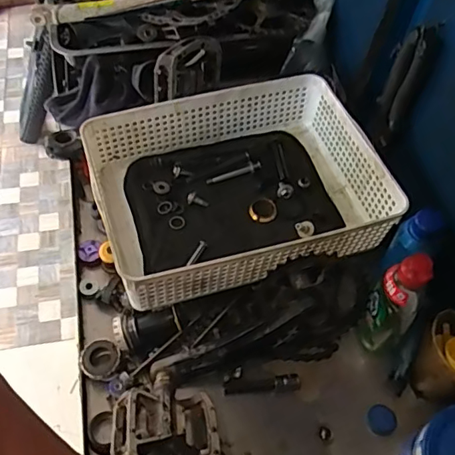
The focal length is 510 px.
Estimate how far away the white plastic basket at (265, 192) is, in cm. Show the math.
Opposite edges: (102, 223), (375, 149)
True size ≈ 34.9 cm
Size in the image = √((375 − 102)² + (223 − 149)²) = 283 px
Distance from the camera = focal length × true size ÷ size in the image = 510 × 34.9 ÷ 283 = 62.9 cm
